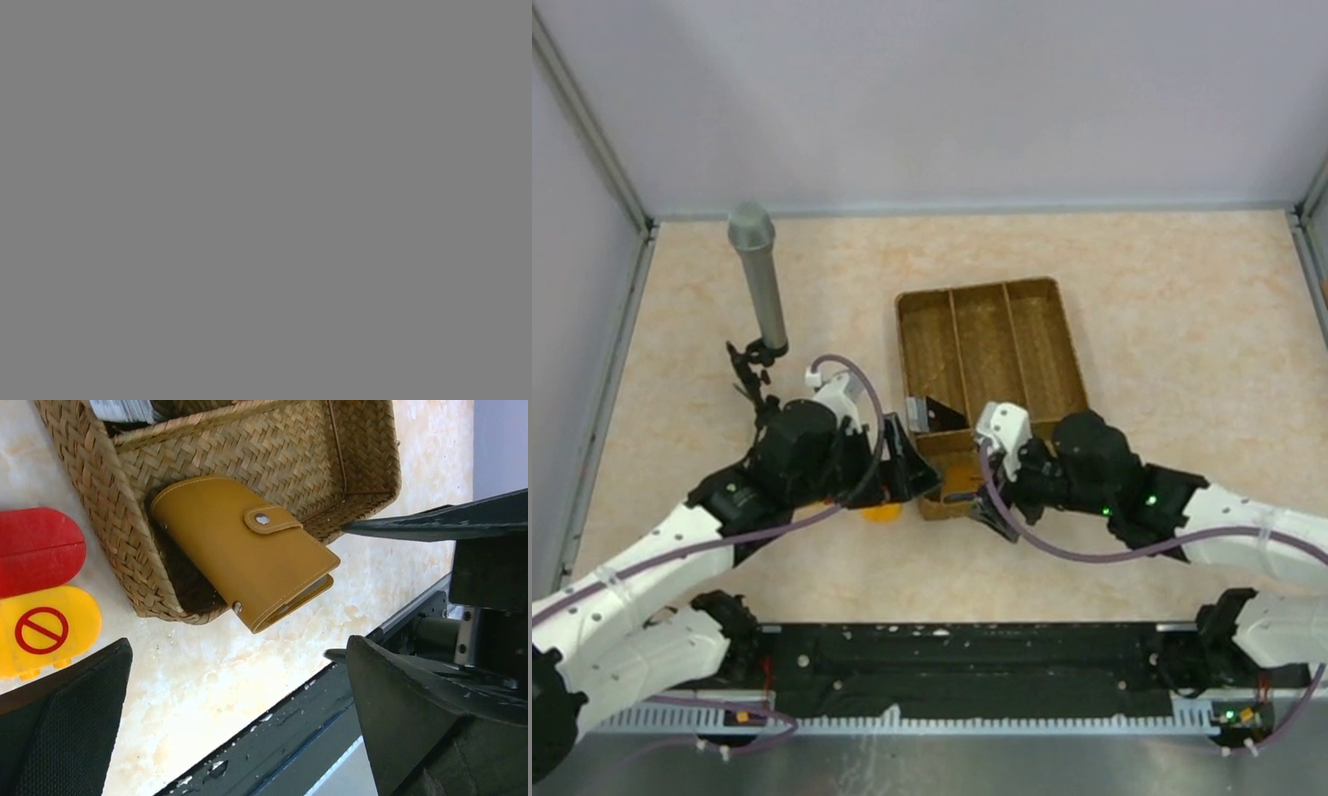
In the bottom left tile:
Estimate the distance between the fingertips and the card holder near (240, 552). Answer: ~7.4 centimeters.
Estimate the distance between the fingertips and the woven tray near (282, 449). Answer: ~21.5 centimeters.
